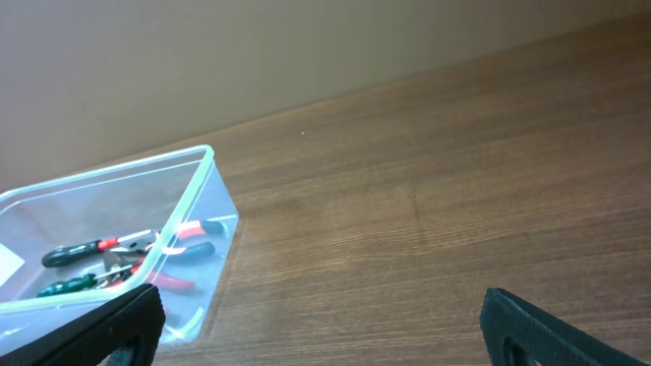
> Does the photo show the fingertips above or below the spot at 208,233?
Below.
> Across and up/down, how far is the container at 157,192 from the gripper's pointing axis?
20.2 cm to the left, 10.6 cm down.
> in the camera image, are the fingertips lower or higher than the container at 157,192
Lower.
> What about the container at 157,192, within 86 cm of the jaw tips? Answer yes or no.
Yes.
